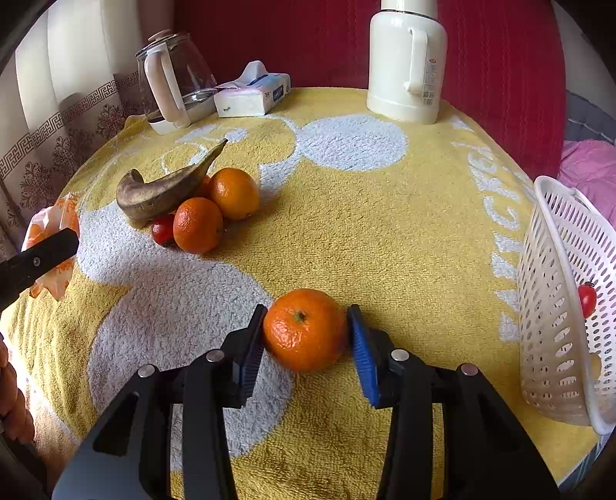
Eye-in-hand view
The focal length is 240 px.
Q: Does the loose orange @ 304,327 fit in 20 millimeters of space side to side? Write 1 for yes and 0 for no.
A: 0
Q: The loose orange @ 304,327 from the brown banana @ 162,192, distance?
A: 127 millimeters
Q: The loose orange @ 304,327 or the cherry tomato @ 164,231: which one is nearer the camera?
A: the loose orange
